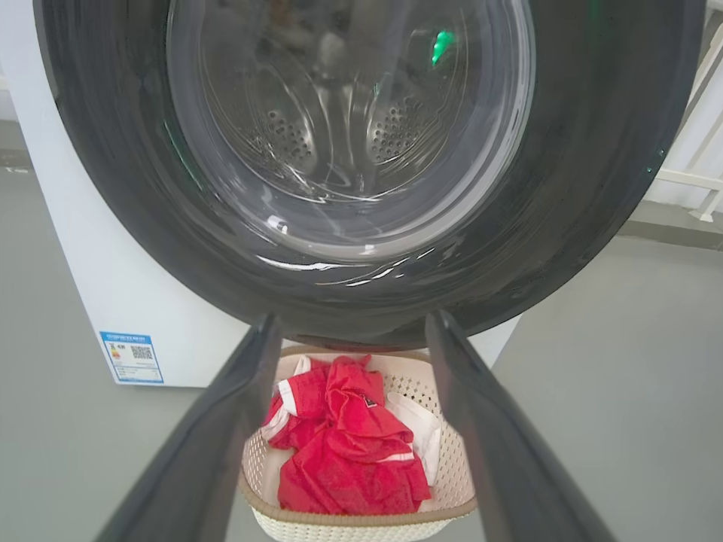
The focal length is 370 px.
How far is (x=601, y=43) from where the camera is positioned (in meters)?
0.313

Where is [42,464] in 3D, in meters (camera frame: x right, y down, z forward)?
(-0.390, 0.237, 0.409)

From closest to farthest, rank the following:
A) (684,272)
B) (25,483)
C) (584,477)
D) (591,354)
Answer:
(25,483) → (584,477) → (591,354) → (684,272)

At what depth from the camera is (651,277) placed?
122.2cm

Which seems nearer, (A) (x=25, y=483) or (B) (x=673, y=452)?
(A) (x=25, y=483)

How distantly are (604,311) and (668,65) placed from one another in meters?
0.873

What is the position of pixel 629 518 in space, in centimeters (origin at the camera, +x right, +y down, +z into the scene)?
(42.1, 38.8, 53.8)

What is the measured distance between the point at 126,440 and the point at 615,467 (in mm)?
775

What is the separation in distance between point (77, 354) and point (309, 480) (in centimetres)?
41.0

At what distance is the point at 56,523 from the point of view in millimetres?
369

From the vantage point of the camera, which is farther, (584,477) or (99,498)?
(584,477)

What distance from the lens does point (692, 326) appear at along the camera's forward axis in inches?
41.34

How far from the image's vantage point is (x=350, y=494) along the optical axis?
1.411 ft

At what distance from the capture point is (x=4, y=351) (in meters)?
0.506

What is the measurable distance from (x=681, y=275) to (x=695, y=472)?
0.904 meters

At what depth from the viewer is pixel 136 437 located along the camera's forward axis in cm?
46.2

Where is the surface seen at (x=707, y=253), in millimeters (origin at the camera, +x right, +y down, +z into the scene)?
(1479, -77, 1525)

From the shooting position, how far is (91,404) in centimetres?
48.2

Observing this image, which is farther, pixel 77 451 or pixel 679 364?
pixel 679 364

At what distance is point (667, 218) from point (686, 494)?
4.043 ft

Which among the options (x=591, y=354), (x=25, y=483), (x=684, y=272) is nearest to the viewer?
(x=25, y=483)

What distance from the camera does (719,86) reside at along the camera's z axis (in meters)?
1.265

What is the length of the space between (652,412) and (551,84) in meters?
0.742
